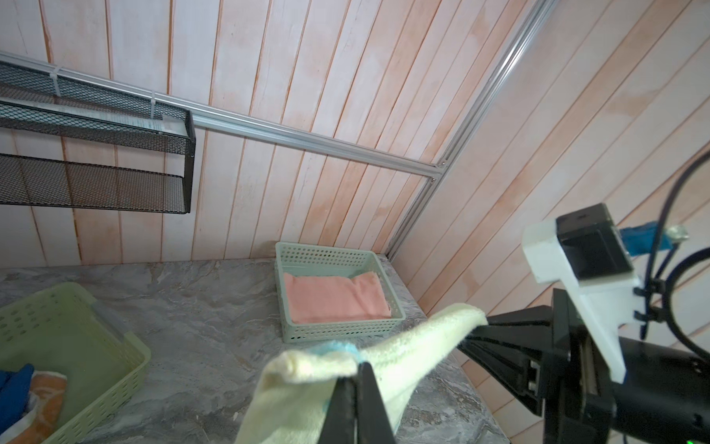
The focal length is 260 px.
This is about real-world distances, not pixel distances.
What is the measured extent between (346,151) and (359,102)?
0.388 feet

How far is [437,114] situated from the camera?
80.3 centimetres

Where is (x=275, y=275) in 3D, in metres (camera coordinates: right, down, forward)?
(-0.213, 0.136, 0.711)

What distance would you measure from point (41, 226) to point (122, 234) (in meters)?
0.12

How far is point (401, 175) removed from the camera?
89.7 centimetres

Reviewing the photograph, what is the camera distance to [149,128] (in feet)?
1.26

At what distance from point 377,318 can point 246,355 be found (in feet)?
1.14

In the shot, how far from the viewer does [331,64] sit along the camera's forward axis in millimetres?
577

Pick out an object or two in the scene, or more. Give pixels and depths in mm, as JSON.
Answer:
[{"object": "folded salmon-pink towel", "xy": [335, 296], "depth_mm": 765}]

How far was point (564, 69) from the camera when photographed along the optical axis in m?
0.66

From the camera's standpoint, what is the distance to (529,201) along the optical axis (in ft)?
2.35

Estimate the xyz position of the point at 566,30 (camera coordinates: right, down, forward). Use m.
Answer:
(0.521, -0.439, 0.656)

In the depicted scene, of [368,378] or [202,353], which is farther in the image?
[202,353]

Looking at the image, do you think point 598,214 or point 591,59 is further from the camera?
point 591,59

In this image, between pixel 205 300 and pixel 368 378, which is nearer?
pixel 368 378

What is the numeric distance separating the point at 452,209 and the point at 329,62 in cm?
57.4

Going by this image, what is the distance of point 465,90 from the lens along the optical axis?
79.6 centimetres

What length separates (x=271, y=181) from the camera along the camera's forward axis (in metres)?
0.68
